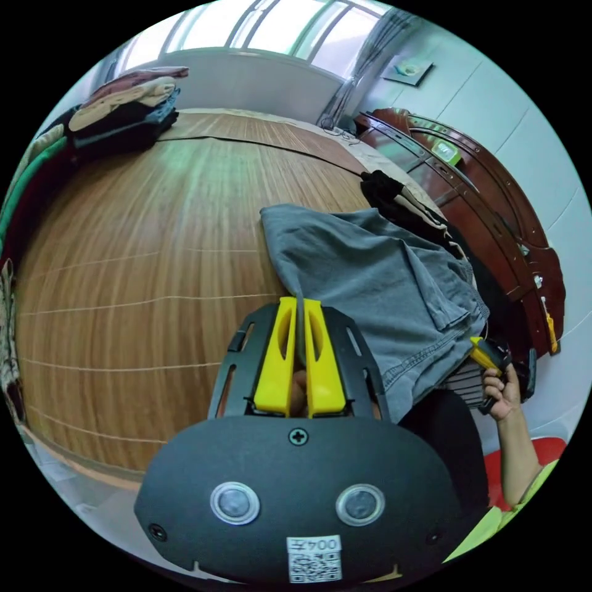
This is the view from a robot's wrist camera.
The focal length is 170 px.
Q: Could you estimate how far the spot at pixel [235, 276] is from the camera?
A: about 6.7 inches
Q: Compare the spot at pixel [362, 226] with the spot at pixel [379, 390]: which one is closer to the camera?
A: the spot at pixel [379, 390]
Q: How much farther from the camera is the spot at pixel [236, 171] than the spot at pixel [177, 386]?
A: about 6.6 inches
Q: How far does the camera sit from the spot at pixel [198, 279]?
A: about 6.0 inches
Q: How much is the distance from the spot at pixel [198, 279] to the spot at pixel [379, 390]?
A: about 6.7 inches
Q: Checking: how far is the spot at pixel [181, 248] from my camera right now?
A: about 6.2 inches
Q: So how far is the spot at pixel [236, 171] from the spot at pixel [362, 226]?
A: about 10.4 inches
